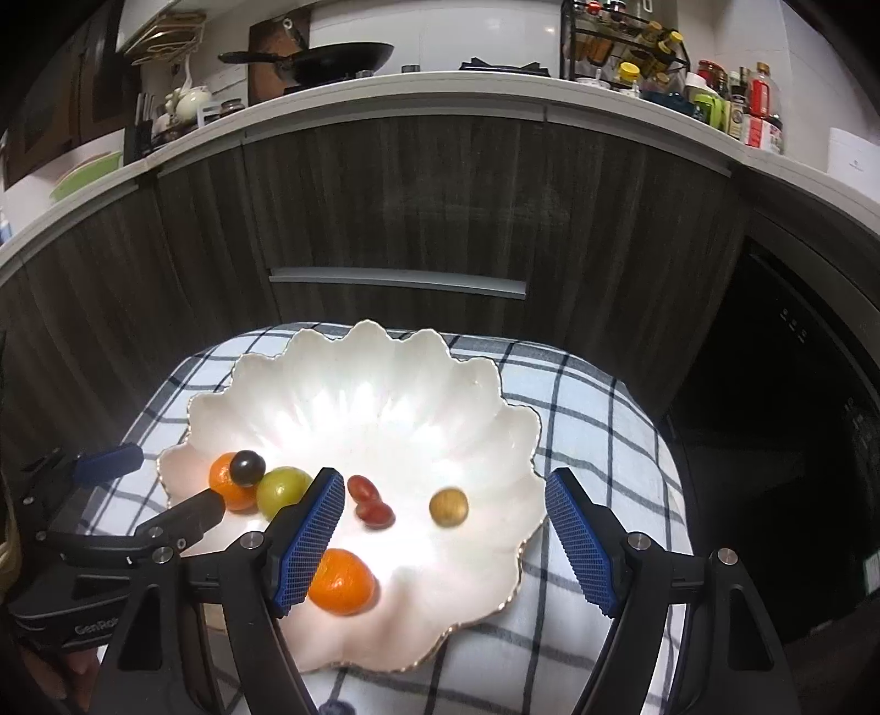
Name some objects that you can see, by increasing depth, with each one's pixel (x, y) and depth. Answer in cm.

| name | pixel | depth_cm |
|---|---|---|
| green round fruit | [280, 487] | 20.0 |
| dark purple grape | [247, 468] | 20.1 |
| red grape tomato | [377, 515] | 22.6 |
| red grape tomato | [361, 488] | 23.5 |
| white scalloped bowl | [434, 431] | 28.6 |

